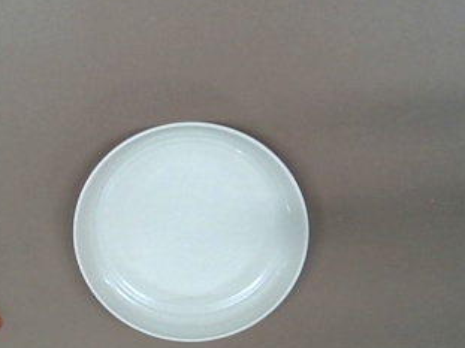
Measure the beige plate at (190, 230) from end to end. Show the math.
Real size ≈ 19.9 cm
Opposite edges: (72, 232), (308, 232)
Size in the image = 308 - 72 = 236 px
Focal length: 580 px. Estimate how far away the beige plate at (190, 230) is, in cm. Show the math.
Depth = focal length × real size / size in the image = 580 × 19.9 / 236 = 48.9 cm
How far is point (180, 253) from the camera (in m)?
0.513
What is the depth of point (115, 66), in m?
0.472
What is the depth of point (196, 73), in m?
0.473
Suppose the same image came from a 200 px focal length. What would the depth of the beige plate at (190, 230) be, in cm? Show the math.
Depth = focal length × real size / size in the image = 200 × 19.9 / 236 = 16.9 cm
